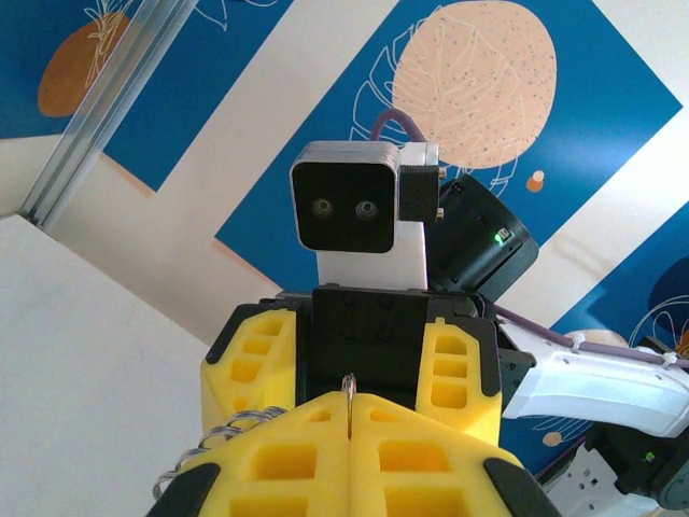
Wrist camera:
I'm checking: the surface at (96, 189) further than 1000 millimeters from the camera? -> no
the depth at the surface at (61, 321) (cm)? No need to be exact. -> 52 centimeters
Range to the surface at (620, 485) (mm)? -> 386 millimeters
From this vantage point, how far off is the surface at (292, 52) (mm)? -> 603 millimeters
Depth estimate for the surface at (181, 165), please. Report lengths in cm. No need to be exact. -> 65 centimeters
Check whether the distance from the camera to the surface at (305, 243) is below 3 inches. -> no
